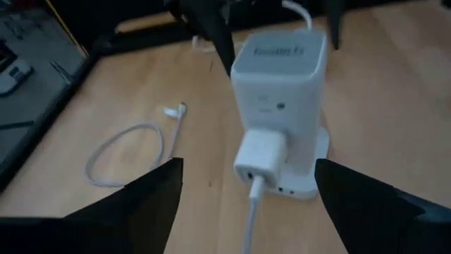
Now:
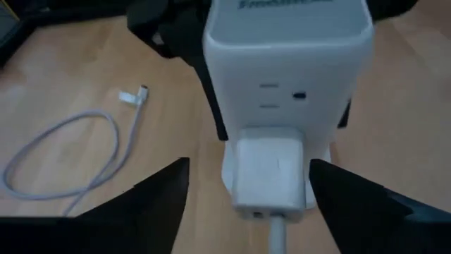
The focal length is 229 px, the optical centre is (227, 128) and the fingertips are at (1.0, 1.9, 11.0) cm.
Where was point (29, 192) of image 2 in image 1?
[102, 182]
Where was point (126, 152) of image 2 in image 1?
[169, 156]
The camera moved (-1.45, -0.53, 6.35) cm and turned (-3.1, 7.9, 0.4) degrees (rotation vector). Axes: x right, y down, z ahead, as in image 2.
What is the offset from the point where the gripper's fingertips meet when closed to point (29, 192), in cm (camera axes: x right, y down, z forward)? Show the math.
Same point in image 1: (102, 182)
Lens distortion: small, but there's too little parallax to triangulate reliably
Depth ~ 23.3 cm
Right of the camera ~ -20.4 cm
Down from the camera ~ 6.6 cm
From the fingertips = (right, down, depth) - fingertips = (-20.4, 6.6, 23.3) - (1.0, 1.9, 11.0) = (-21.4, 4.7, 12.3) cm
Between the fingers? no
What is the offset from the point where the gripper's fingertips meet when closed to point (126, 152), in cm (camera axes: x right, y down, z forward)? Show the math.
Same point in image 1: (169, 156)
Lens distortion: small
Without the rotation = (169, 156) rotated by (3.1, -7.9, -0.4) degrees = (135, 145)
Parallax in x = 135 - 126 = 9 px, too small to triangulate
Depth ~ 24.8 cm
Right of the camera = (x - centre x) * depth / focal length = (126 - 227) * 24.8 / 229 = -10.9 cm
Down from the camera = (y - centre y) * depth / focal length = (152 - 128) * 24.8 / 229 = 2.6 cm
From the fingertips = (right, down, depth) - fingertips = (-10.9, 2.6, 24.8) - (1.0, 1.9, 11.0) = (-11.9, 0.7, 13.8) cm
Between the fingers? no
